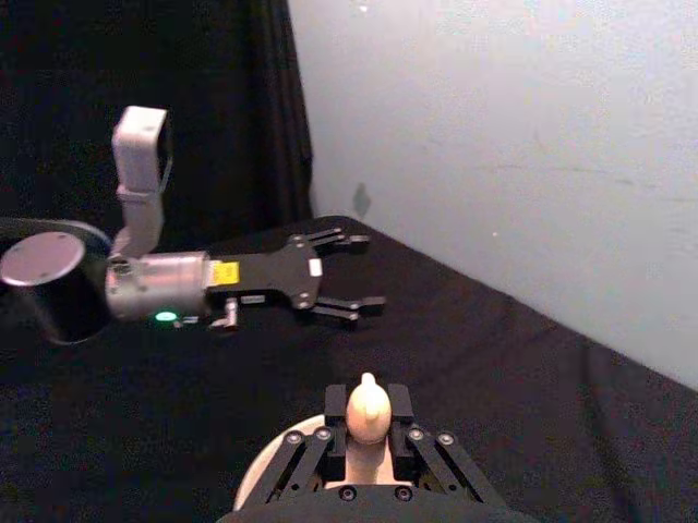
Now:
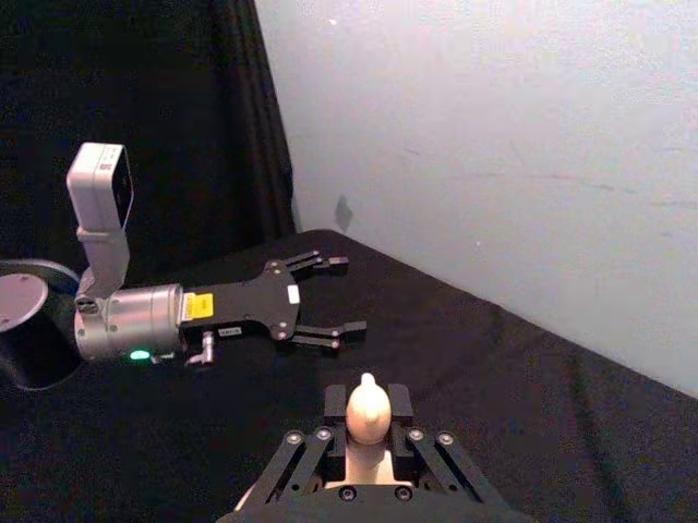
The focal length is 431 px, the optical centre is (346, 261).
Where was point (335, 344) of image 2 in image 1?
[354, 317]
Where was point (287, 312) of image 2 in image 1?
[308, 283]
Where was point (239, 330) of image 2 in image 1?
[262, 298]
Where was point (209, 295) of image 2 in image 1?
[235, 264]
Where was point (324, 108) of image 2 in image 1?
[348, 95]
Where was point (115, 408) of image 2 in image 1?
[135, 370]
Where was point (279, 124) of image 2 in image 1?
[302, 110]
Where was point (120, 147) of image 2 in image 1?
[163, 112]
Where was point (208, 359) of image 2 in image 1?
[232, 323]
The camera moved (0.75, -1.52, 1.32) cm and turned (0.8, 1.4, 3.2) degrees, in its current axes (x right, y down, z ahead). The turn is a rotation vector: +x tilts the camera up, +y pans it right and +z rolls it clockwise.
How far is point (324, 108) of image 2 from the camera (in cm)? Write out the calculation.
Match in image 1: (348, 95)
Lens distortion: small
Without the rotation = (348, 95) rotated by (-0.8, -1.4, -3.2) degrees = (328, 102)
Shift in y = 102 − 108 = -6 px, too small to triangulate
Depth by eye ≈ 76.3 cm
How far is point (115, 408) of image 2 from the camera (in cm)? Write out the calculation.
Match in image 1: (135, 370)
Lens distortion: small
Without the rotation = (135, 370) rotated by (-0.8, -1.4, -3.2) degrees = (128, 390)
Shift in y = 390 − 408 = -18 px
Pixels from centre = 390 − 261 = 129 px
Depth = (focal length × move down − pixels from centre × move ahead) / shift = (431 × (-1.52) − 129 × 1.32) / (-18) = (-655.12 − 170.28) / (-18) = -825.4 / (-18) = 45.9 cm
